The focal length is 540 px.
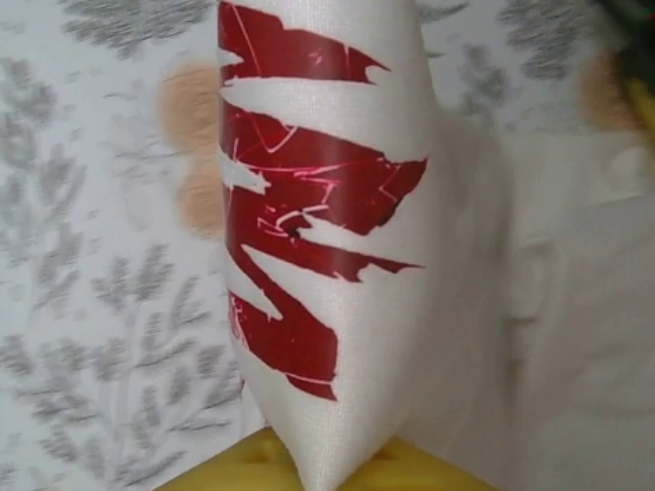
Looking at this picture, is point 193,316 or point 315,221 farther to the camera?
point 193,316

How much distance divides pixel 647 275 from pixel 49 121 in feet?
0.921

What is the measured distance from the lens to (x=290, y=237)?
0.225 feet

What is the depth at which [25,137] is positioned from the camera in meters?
0.221

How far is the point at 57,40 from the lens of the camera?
0.224 meters

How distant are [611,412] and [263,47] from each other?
0.258 m

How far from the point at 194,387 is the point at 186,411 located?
0.011 m

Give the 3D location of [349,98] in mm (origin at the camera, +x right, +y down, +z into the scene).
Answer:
(3, -18, 66)

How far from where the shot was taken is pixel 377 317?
70mm

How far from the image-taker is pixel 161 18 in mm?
231

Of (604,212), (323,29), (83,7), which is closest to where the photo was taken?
(323,29)

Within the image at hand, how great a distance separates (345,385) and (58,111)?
20.6cm

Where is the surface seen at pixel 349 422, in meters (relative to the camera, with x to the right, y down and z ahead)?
(0.003, 0.023, 0.070)

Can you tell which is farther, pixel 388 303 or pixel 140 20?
pixel 140 20

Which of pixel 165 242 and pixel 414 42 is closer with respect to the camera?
pixel 414 42

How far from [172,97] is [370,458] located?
19.5cm

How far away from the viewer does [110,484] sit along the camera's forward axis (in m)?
0.221

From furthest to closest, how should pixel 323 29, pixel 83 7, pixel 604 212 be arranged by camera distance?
pixel 604 212, pixel 83 7, pixel 323 29

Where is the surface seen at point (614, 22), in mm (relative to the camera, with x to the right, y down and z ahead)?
(113, -88, 217)

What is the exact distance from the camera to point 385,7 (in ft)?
0.222

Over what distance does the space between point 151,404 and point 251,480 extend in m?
0.169

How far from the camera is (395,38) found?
68 millimetres

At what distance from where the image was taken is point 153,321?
226 mm
